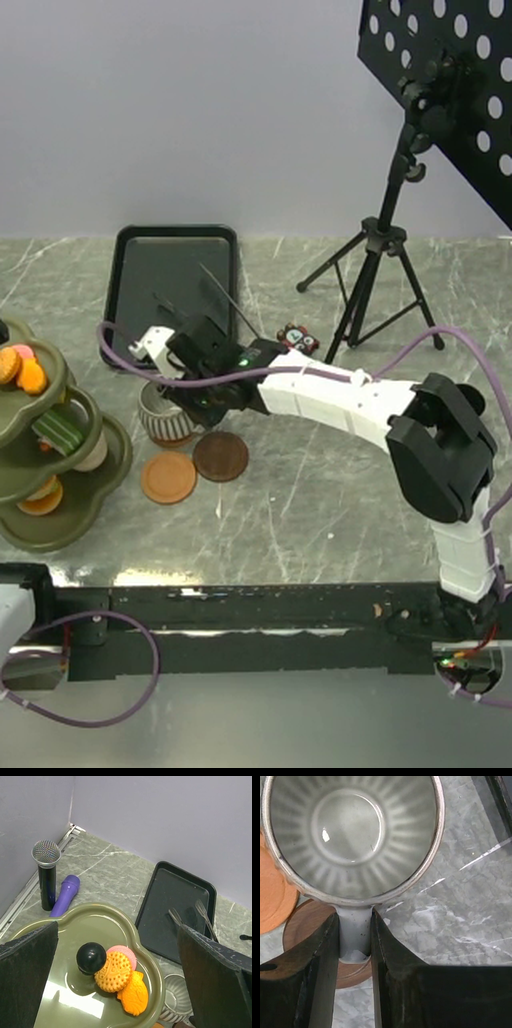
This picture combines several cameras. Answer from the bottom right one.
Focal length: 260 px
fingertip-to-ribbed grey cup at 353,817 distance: 6 centimetres
